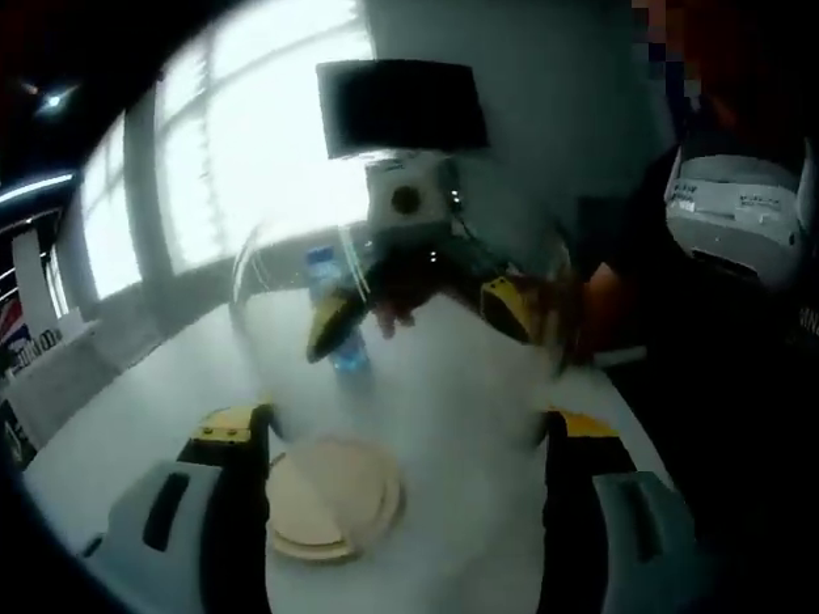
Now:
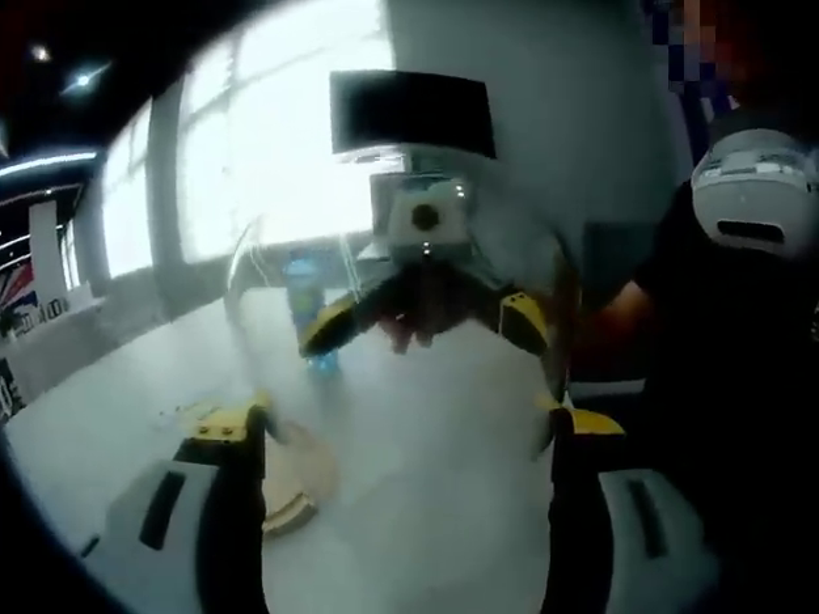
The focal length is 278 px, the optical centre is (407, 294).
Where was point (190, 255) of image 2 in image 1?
[180, 266]
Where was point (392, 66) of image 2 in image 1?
[373, 55]
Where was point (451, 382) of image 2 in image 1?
[486, 366]
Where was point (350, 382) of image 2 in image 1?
[385, 379]
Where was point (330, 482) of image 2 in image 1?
[400, 483]
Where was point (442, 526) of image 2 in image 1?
[520, 502]
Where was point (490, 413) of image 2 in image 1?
[532, 390]
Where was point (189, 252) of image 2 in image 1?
[178, 262]
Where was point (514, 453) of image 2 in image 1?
hidden
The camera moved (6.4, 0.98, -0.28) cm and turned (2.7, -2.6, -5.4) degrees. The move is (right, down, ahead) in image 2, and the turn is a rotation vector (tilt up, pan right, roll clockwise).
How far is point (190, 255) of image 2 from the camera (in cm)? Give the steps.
In image 1: (180, 266)
Lens distortion: too large to triangulate
Depth by eye ≈ 160.9 cm
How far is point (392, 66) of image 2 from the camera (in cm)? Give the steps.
In image 1: (373, 55)
Lens distortion: too large to triangulate
Depth by eye ≈ 103.0 cm
